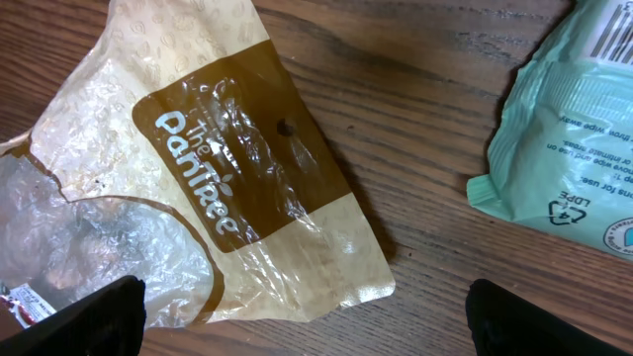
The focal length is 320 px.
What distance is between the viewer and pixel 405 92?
4.68 inches

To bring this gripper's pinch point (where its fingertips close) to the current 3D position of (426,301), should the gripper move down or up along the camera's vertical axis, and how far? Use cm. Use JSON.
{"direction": "down", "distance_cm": 1.9}

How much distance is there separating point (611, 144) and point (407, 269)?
0.267 ft

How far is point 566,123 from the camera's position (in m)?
0.089

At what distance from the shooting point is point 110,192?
13.8cm

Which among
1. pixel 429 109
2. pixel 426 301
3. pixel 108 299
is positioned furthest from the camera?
pixel 426 301

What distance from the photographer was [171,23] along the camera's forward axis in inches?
4.71

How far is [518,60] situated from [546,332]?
84 mm

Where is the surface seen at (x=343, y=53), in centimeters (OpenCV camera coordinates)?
(1.1, -4.6, 12.1)

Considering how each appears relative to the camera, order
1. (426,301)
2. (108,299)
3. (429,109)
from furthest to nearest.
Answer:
1. (426,301)
2. (429,109)
3. (108,299)

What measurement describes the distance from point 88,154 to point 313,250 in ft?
0.333

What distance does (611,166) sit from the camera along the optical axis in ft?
0.282

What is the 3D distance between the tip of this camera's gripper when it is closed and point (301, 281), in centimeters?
4.4

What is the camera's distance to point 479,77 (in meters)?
0.111

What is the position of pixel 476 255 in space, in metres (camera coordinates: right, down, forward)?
(0.065, 0.032, 0.128)

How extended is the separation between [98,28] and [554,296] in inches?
8.96

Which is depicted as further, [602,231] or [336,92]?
[336,92]

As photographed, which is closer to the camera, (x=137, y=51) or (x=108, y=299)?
(x=108, y=299)

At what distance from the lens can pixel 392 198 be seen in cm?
13.1

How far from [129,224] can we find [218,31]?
0.094 m

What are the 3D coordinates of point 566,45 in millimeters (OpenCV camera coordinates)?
(72, -37, 90)

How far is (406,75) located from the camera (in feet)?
0.384

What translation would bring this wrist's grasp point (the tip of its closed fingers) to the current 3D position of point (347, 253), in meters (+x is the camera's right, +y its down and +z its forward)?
(0.014, -0.003, 0.039)

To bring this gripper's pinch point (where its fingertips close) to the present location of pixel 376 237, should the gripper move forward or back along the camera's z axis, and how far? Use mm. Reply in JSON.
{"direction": "forward", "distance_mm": 43}

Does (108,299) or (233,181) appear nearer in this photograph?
(108,299)

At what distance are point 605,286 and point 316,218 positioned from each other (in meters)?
0.110

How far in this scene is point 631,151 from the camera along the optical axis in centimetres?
8.4
